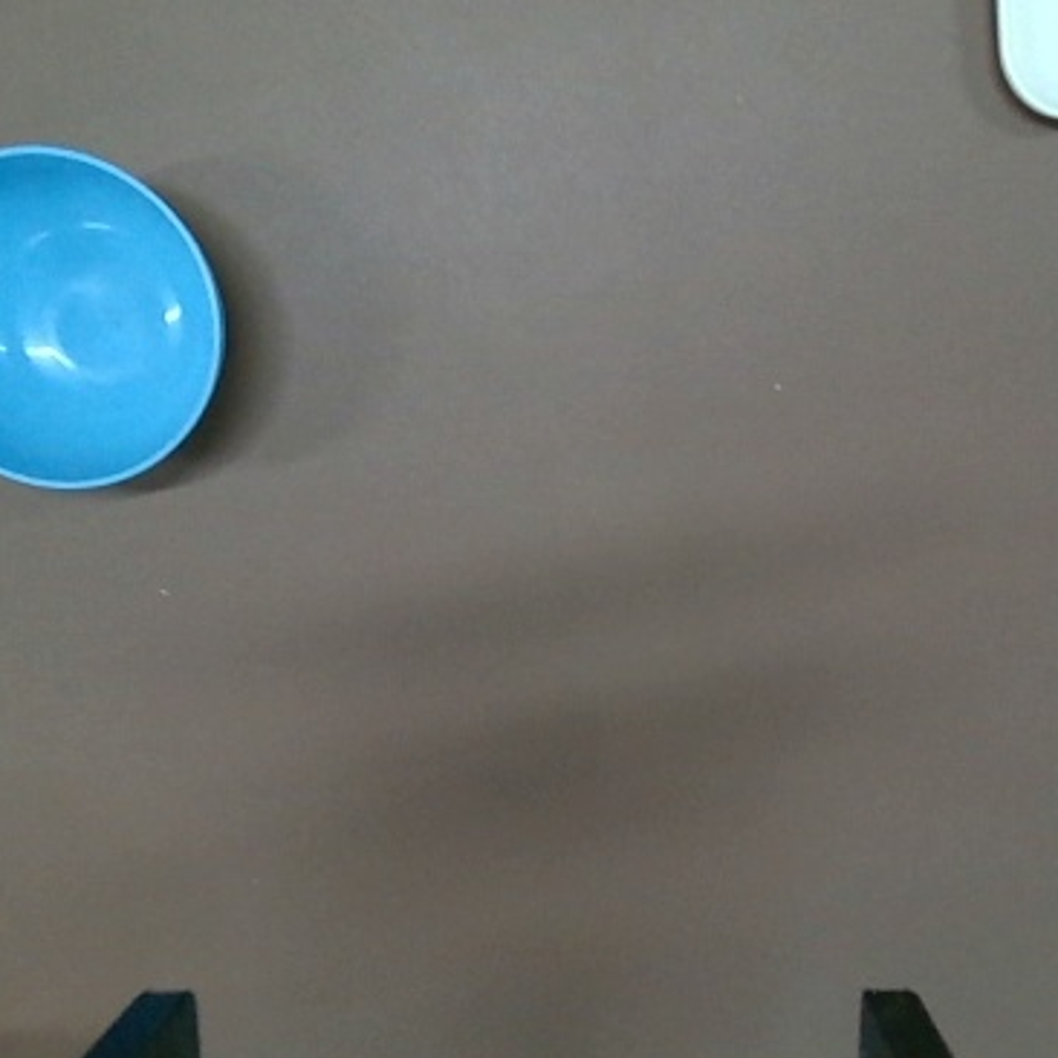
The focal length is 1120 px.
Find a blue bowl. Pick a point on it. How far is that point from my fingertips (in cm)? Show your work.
Where the fingertips would meet: at (534, 1014), depth ≈ 16.4 cm
Blue bowl: at (53, 316), depth ≈ 49.1 cm
Ahead = object depth − fingertip depth = 49.1 − 16.4 = 32.7 cm
Right of the fingertips ≈ -23.3 cm
Down from the fingertips ≈ -18.3 cm
Total distance = √(ahead² + right² + down²) = √(32.7² + (-23.3)² + (-18.3)²) = 44.1 cm
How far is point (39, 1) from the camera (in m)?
0.473
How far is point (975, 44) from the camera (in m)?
0.489
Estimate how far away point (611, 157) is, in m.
0.495
